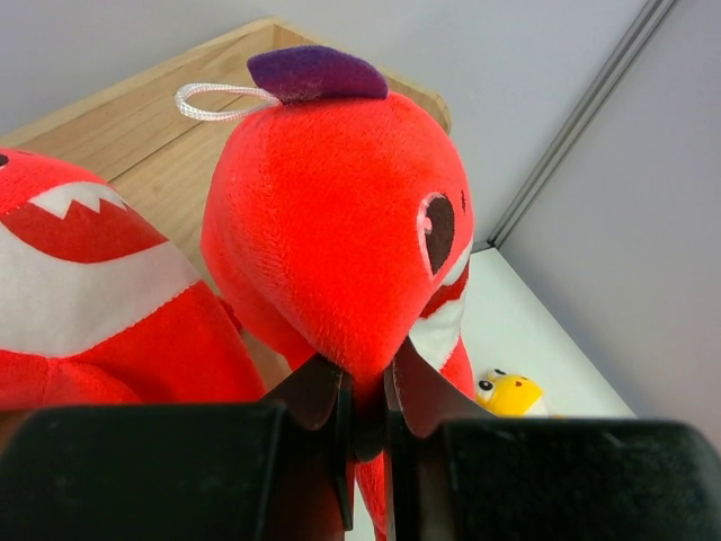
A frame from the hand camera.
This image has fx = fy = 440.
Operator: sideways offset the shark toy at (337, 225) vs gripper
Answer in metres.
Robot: Left 0.008m.
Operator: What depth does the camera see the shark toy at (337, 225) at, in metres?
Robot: 0.109m.
